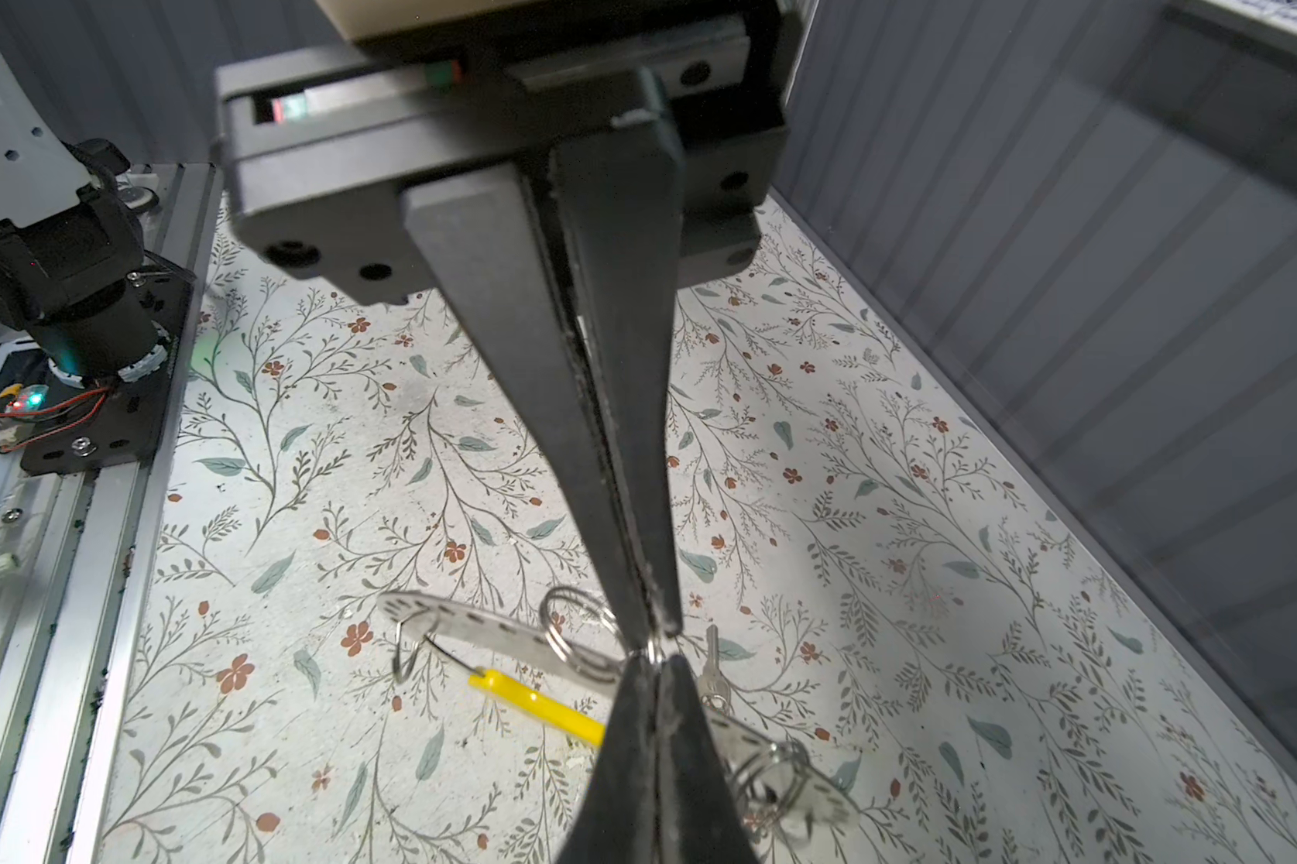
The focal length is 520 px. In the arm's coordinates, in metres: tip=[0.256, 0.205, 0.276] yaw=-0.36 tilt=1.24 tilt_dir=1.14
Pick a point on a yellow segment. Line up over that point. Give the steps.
Yellow segment: pixel (498, 684)
Where the gripper would land: (557, 844)
Gap right in the image ~ -0.046 m
Gap up in the image ~ 0.073 m
Image right, in the arm's axes = (cos(yaw), sin(yaw)) = (cos(-0.36), sin(-0.36)) = (0.936, -0.352)
Image up, in the arm's axes = (-sin(yaw), cos(yaw)) = (0.352, 0.936)
Move = gap right * image right + gap up * image up = -0.046 * (0.936, -0.352) + 0.073 * (0.352, 0.936) = (-0.017, 0.085) m
New position = tip + move = (0.256, 0.205) + (-0.017, 0.085) = (0.239, 0.290) m
Distance to move = sqrt((-0.017)**2 + 0.085**2) = 0.087 m
Lined up to begin with (within 0.02 m)? 0.087 >= 0.02, so no
